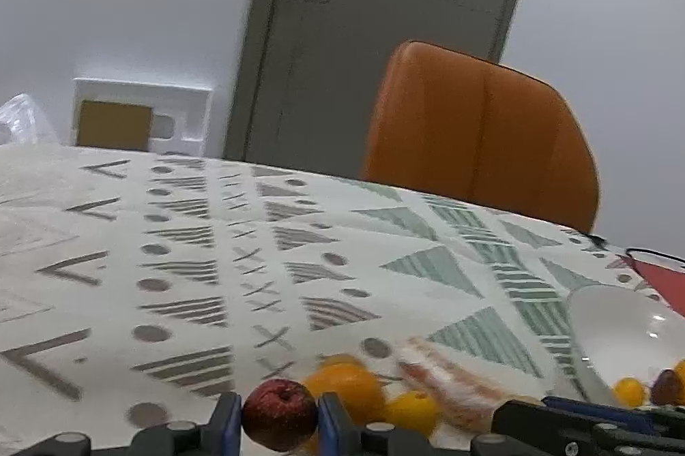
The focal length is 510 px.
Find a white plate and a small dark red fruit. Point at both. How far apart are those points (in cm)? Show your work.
White plate: at (622, 335), depth: about 32.9 cm
Small dark red fruit: at (278, 412), depth: about 13.5 cm
Offset across the image: about 26.6 cm
Depth offset = 32.9 - 13.5 = 19.4 cm
Straight-line distance = sqrt(offset across the image^2 + depth offset^2) = sqrt(26.6^2 + 19.4^2) = 32.9 cm
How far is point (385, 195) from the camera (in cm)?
49.2
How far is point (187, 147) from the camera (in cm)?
162.2
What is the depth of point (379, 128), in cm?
65.7
